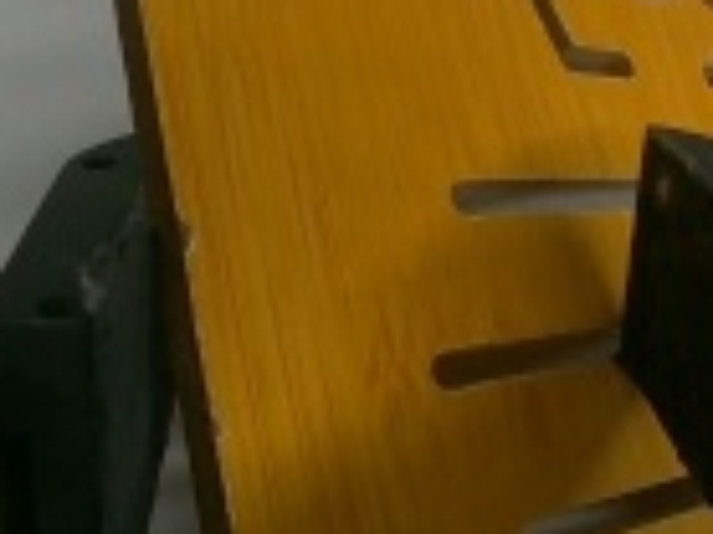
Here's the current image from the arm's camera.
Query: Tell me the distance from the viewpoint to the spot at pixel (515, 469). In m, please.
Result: Around 0.095 m
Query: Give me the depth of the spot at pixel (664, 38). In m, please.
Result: Around 0.138 m
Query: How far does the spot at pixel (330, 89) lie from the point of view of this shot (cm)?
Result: Around 9.3 cm
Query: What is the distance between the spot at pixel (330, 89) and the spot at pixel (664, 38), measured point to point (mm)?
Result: Around 61 mm
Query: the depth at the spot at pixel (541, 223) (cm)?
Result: Around 10.5 cm
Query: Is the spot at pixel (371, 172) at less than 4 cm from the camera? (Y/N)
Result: N
